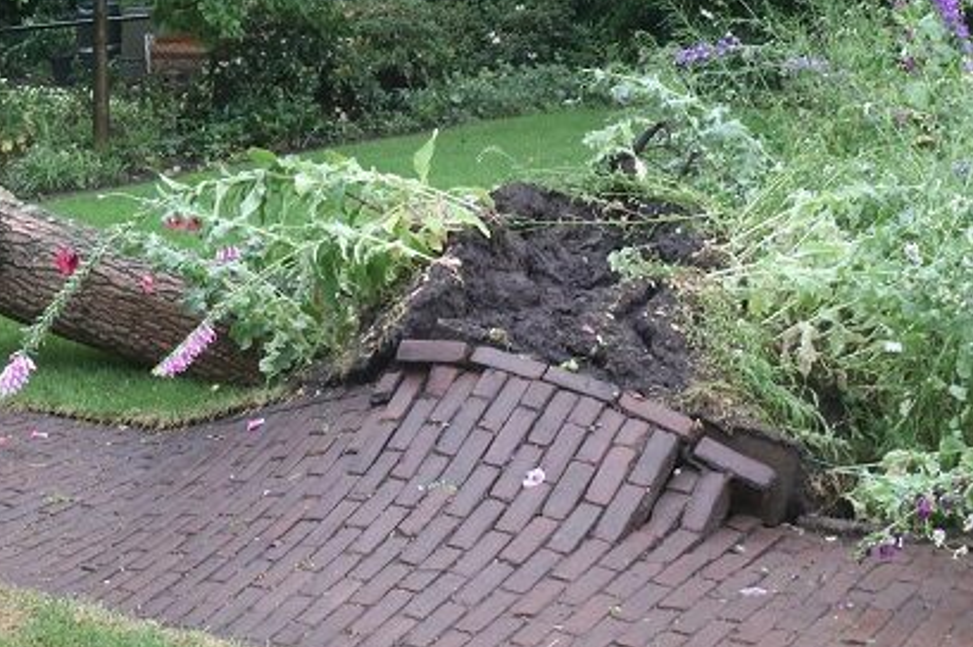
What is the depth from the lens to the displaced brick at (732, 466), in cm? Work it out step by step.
Edge pixels: (693, 445), (774, 484)
Actual size across the view ≈ 24.2 cm
Size in pixels = sqrt((774 - 693)^2 + (484 - 445)^2) = 90 px
Focal length ≈ 1720 px
Distance from the camera = focal length * actual size / size in pixels = 1720 * 24.2 / 90 = 462.5 cm
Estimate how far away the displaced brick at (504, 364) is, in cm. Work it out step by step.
Edge pixels: (472, 353), (545, 372)
Actual size across the view ≈ 22.8 cm
Size in pixels = sqrt((545 - 472)^2 + (372 - 353)^2) = 75 px
Distance from the camera = focal length * actual size / size in pixels = 1720 * 22.8 / 75 = 522.9 cm
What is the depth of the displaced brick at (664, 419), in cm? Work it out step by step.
Edge pixels: (619, 397), (701, 433)
Actual size across the view ≈ 25.1 cm
Size in pixels = sqrt((701 - 619)^2 + (433 - 397)^2) = 90 px
Distance from the camera = focal length * actual size / size in pixels = 1720 * 25.1 / 90 = 479.7 cm
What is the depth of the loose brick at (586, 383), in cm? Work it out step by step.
Edge pixels: (546, 372), (619, 397)
Actual size across the view ≈ 22.8 cm
Size in pixels = sqrt((619 - 546)^2 + (397 - 372)^2) = 77 px
Distance from the camera = focal length * actual size / size in pixels = 1720 * 22.8 / 77 = 509.3 cm
